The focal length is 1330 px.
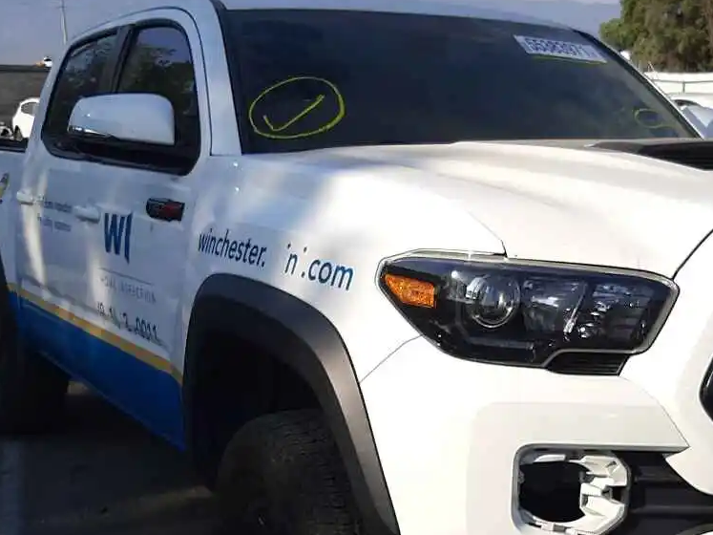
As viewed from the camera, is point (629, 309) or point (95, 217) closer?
point (629, 309)

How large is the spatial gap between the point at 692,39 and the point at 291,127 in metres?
64.4

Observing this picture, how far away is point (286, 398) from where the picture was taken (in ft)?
11.0

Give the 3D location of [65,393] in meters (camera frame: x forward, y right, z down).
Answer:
(6.12, -1.32, 0.58)

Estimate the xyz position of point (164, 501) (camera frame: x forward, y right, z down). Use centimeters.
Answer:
(521, -75, 92)

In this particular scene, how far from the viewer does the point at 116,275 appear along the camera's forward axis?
13.9ft

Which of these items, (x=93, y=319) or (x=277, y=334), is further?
(x=93, y=319)

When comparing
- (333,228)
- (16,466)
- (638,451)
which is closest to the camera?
(638,451)

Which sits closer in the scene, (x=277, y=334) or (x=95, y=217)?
(x=277, y=334)

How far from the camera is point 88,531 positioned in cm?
488

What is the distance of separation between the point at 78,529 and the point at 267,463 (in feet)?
7.26

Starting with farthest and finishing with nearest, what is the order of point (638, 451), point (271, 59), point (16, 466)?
1. point (16, 466)
2. point (271, 59)
3. point (638, 451)

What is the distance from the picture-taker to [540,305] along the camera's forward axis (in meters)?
2.48

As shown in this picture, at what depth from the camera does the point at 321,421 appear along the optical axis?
9.67ft

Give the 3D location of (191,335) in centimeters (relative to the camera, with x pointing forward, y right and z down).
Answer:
(343, -42, 18)

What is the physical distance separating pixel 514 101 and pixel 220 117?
928 mm

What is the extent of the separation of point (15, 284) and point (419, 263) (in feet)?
10.9

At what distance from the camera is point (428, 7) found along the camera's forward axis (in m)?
4.46

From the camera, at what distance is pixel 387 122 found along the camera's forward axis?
3790 mm

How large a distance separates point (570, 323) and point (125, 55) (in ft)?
8.83

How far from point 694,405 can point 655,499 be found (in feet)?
0.64

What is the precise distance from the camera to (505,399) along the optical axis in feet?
7.94

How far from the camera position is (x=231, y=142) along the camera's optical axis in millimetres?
3590
